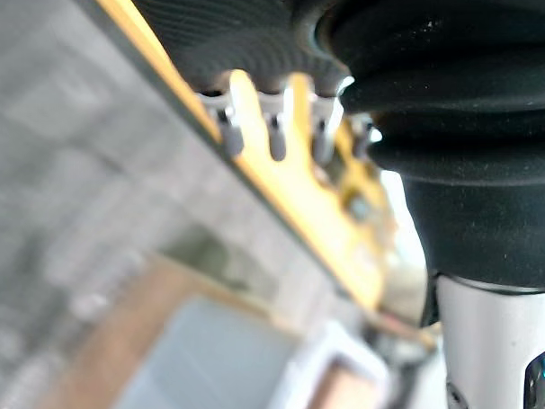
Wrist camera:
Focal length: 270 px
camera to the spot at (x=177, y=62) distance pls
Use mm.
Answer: 93 mm.
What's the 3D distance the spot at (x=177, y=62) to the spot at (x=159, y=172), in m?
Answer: 0.582 m.
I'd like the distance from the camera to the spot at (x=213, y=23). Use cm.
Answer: 7.3 cm.
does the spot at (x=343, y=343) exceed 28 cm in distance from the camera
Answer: Yes.
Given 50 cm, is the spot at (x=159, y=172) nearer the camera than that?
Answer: No.
